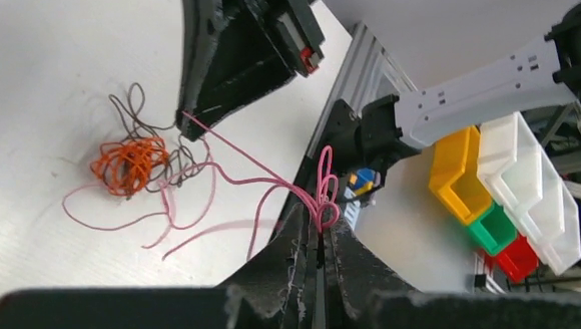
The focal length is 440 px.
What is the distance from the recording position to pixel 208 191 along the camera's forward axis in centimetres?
49.8

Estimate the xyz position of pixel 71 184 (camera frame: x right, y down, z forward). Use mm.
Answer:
(-193, 17, 402)

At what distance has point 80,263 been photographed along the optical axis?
1.283ft

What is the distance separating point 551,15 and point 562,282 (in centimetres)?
278.7

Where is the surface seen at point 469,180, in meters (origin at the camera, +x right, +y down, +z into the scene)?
(0.360, 0.031, 0.846)

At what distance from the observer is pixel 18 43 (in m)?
0.400

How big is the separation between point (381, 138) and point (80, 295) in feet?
1.770

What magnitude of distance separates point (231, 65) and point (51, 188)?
0.225 m

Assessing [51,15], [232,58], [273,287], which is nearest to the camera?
[273,287]

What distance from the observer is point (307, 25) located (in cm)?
24.7

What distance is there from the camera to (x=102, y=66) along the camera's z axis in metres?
0.447

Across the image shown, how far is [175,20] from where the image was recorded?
52.2 cm

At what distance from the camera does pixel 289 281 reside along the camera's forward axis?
8.0 cm

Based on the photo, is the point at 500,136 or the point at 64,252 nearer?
the point at 64,252

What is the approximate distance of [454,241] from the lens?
86.6cm

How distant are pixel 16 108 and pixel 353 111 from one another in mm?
472

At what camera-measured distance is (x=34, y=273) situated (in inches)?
14.41

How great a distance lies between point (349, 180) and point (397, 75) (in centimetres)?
32.5

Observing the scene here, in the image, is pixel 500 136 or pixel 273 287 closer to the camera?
pixel 273 287

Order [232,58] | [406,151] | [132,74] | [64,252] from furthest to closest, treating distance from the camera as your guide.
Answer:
[406,151] > [132,74] > [64,252] > [232,58]

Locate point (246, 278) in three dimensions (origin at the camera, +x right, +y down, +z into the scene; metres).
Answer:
(-0.008, 0.021, 0.082)

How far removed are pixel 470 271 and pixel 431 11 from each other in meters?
0.531

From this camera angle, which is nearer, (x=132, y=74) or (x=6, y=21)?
(x=6, y=21)
